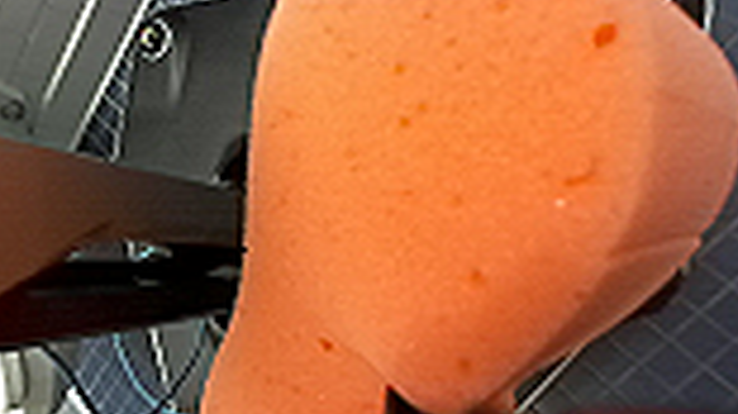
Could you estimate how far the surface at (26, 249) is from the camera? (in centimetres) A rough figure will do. About 14 centimetres.
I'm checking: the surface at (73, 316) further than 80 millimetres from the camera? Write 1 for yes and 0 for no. 1
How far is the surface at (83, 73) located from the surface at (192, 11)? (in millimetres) About 670 millimetres.
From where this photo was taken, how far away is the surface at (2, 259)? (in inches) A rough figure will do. About 5 inches.
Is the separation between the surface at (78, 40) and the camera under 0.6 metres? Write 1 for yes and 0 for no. 0
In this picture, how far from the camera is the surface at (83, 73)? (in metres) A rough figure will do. About 1.01 metres.
